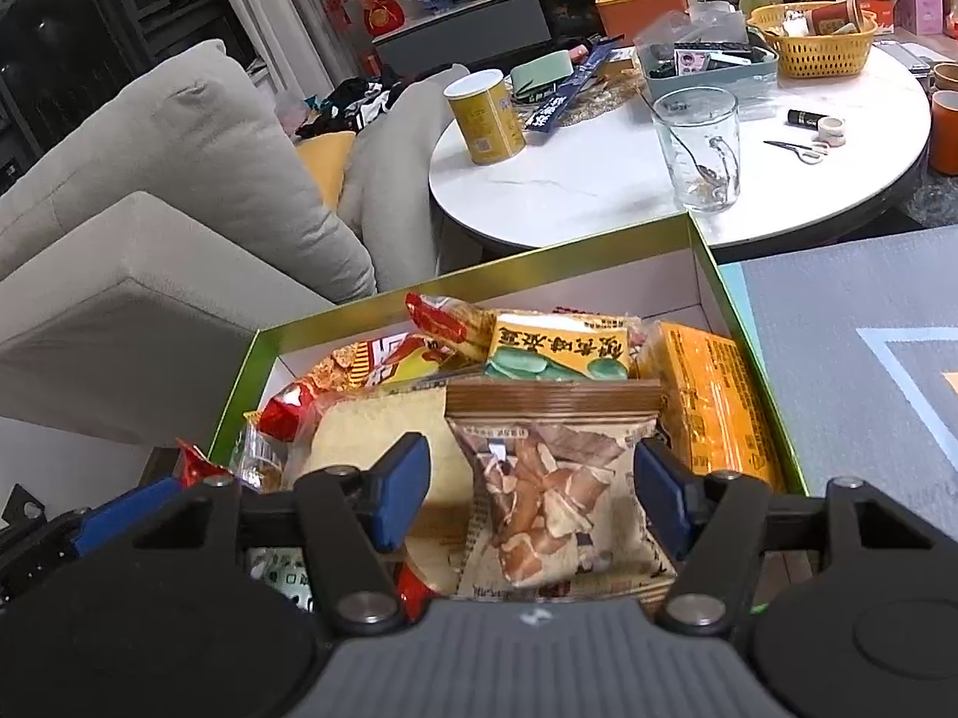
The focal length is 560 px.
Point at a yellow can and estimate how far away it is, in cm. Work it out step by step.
Pixel: (481, 101)
Edges: (459, 126), (512, 108)
Apparent span = √((512 − 459)² + (126 − 108)²) = 56 px
Physical span ≈ 7.7 cm
Depth = focal length × physical span ÷ apparent span = 560 × 7.7 ÷ 56 = 77.0 cm
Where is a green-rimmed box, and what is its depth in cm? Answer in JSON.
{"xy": [648, 271], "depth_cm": 30.4}
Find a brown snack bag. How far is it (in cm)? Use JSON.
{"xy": [548, 451], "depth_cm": 16.8}
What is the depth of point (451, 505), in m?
0.19
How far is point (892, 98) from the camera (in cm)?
60.3
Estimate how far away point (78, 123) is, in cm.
110.2
